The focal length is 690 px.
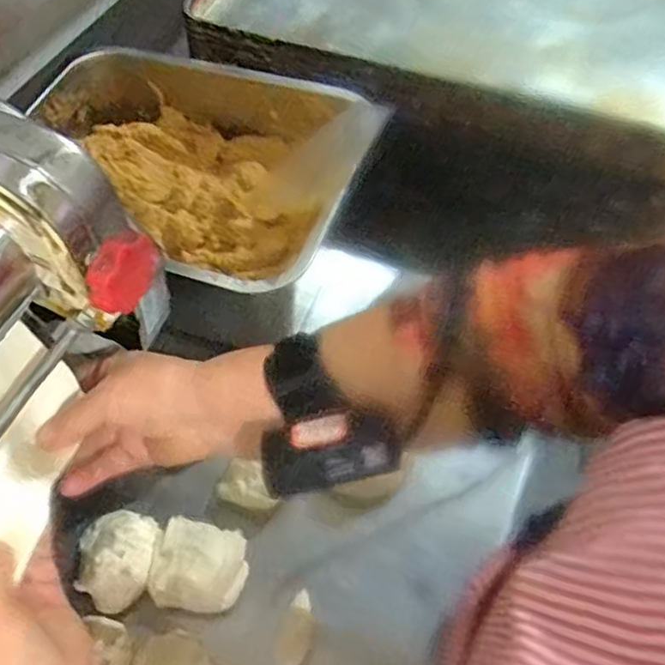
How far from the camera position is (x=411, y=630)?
1.838ft

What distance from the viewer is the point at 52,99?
69.2 cm

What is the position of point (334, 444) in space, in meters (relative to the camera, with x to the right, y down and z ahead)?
(-0.001, 0.056, 0.358)

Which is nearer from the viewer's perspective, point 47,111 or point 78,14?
point 47,111

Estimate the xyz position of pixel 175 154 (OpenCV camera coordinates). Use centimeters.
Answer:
(-17.5, -19.8, 73.5)

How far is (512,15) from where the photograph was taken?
2.484 feet

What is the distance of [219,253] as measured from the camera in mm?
599

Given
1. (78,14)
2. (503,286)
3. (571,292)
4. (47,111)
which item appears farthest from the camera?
(78,14)

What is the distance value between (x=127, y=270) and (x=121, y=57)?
1.526ft

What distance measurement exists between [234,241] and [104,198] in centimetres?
23.5

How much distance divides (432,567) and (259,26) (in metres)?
0.610

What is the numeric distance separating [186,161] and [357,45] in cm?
23.0

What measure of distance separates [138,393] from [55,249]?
0.107 metres

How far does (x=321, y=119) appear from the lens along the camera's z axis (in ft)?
2.296

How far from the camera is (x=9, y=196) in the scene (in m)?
0.319

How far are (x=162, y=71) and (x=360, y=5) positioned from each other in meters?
0.255

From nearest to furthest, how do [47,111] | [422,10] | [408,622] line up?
[408,622] → [47,111] → [422,10]

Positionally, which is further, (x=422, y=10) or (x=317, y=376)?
(x=422, y=10)

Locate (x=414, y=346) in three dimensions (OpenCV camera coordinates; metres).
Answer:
(0.042, 0.006, 0.375)

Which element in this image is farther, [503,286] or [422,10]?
[422,10]

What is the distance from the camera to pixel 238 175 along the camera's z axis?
707mm

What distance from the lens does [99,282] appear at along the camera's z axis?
0.337 m

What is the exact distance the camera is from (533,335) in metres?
0.365
